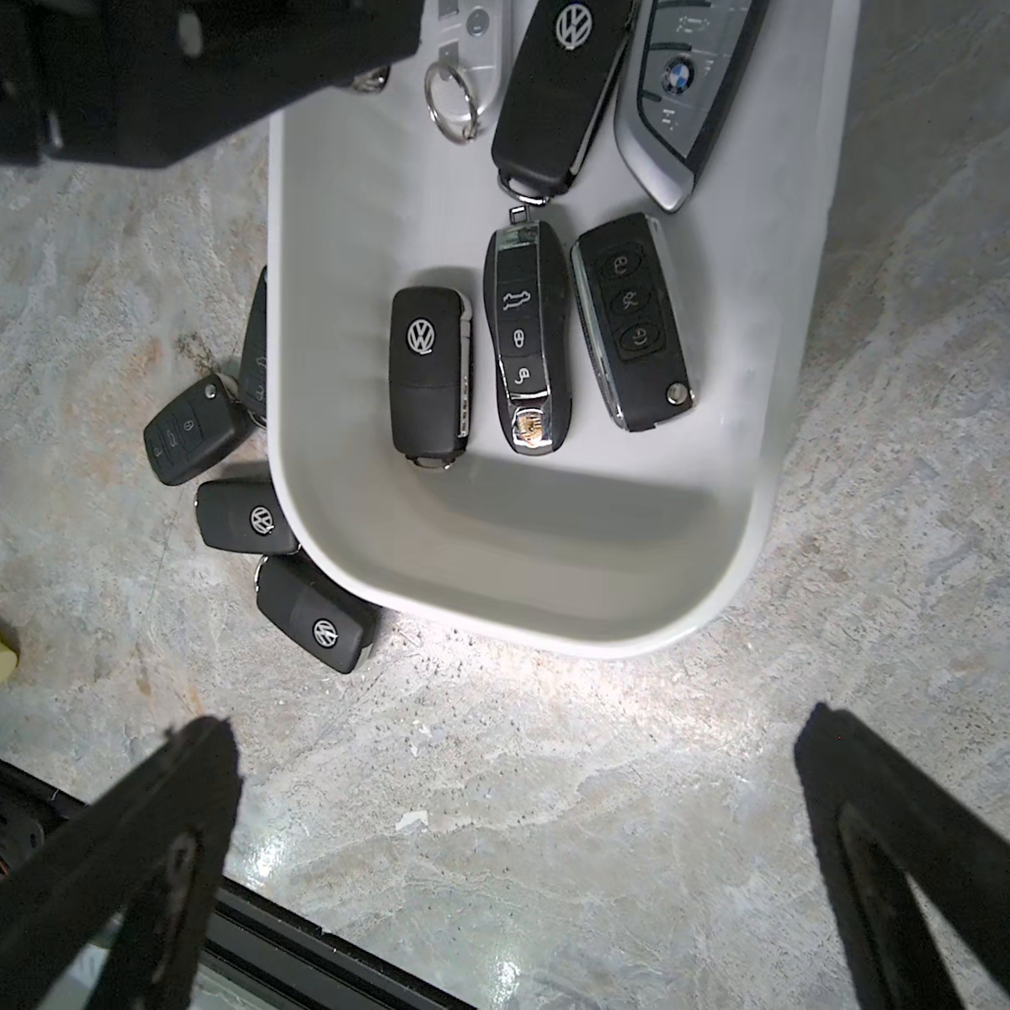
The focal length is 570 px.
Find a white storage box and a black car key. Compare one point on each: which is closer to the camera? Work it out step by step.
White storage box: at (588, 549), depth ≈ 23.0 cm
Black car key: at (616, 257), depth ≈ 19.7 cm
Comparison: 19.7 < 23.0
Closer to the camera: black car key
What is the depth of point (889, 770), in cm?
7.9
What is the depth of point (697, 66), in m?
0.189
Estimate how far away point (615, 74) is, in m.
0.202
